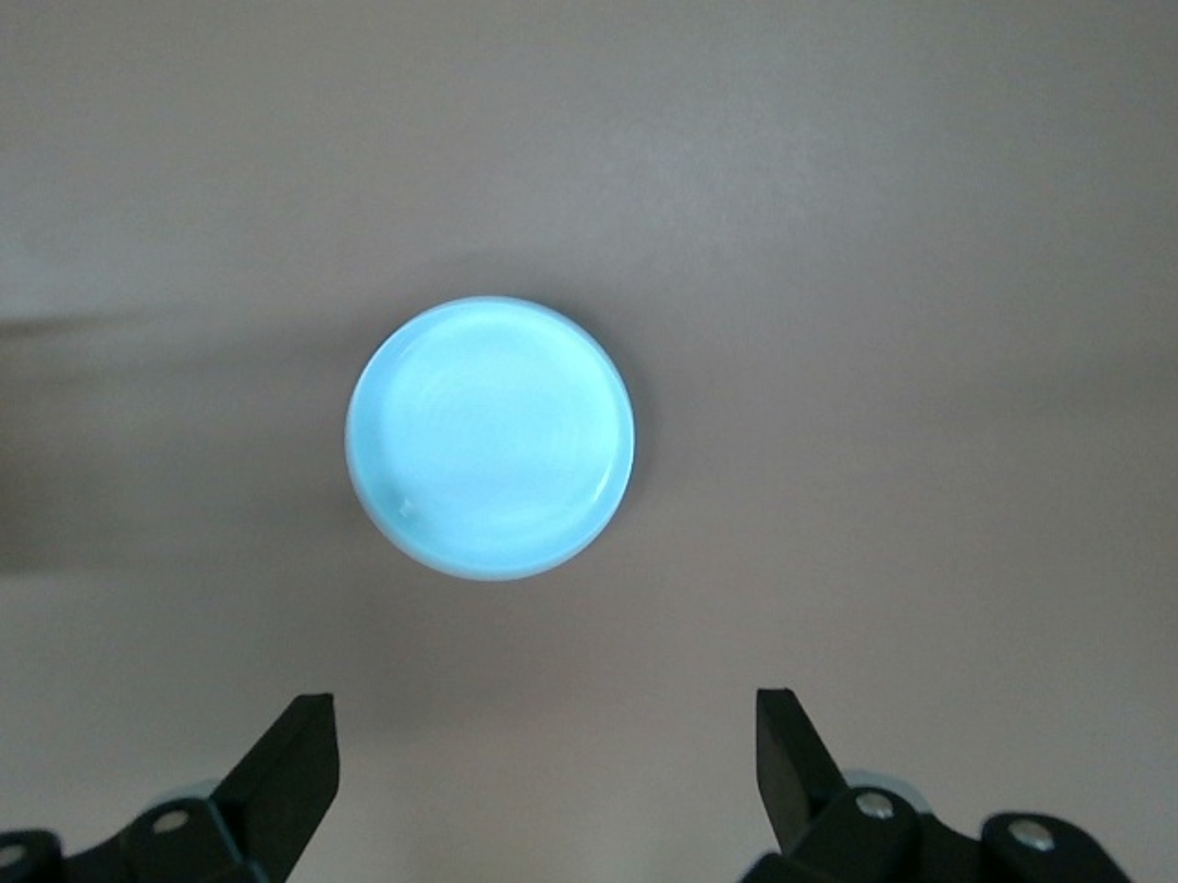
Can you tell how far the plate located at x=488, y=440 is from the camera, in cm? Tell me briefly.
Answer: Looks like 48.1cm.
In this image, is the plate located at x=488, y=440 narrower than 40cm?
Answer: yes
